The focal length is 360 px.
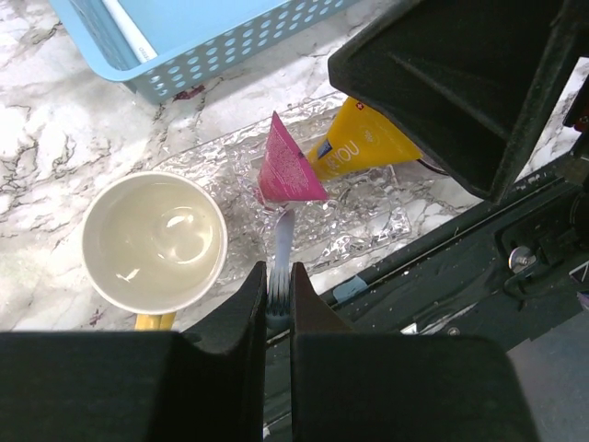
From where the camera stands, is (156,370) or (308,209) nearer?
(156,370)

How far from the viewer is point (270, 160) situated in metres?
0.201

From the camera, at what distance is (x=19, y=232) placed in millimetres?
286

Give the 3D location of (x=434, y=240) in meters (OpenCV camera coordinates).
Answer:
(0.131, 0.015, 0.343)

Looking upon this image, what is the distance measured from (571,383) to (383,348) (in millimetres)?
453

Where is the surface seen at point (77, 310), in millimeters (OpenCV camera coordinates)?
(-181, 70, 294)

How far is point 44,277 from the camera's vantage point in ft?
0.949

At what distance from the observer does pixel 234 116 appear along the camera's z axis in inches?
12.20

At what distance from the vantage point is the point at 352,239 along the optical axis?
32.8 cm

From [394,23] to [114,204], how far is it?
0.178 m

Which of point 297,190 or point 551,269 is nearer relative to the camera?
point 297,190

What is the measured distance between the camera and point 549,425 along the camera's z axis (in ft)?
1.182

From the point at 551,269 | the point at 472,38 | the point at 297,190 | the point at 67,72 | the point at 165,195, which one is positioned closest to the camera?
the point at 472,38

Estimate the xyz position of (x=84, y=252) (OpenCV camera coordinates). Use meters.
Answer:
(-0.117, 0.015, 0.195)

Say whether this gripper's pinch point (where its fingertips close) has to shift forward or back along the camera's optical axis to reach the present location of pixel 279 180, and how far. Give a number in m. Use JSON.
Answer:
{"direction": "forward", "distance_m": 0.054}

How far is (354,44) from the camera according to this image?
0.120m

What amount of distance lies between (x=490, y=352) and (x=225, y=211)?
28.8cm

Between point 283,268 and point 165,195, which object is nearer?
point 283,268

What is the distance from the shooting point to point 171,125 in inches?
11.90

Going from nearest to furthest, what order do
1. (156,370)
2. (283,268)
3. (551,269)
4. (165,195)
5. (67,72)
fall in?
1. (156,370)
2. (283,268)
3. (165,195)
4. (67,72)
5. (551,269)

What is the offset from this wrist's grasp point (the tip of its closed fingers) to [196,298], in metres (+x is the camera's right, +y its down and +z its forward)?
(-0.050, 0.022, 0.053)

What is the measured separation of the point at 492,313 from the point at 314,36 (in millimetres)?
310

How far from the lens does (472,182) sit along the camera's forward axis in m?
0.106

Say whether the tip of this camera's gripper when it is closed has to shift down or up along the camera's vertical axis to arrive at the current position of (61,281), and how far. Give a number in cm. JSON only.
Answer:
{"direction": "down", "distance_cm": 2.7}

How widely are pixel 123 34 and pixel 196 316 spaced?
0.784 ft

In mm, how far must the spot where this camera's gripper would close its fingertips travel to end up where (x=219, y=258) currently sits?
71

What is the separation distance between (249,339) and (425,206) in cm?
29.6
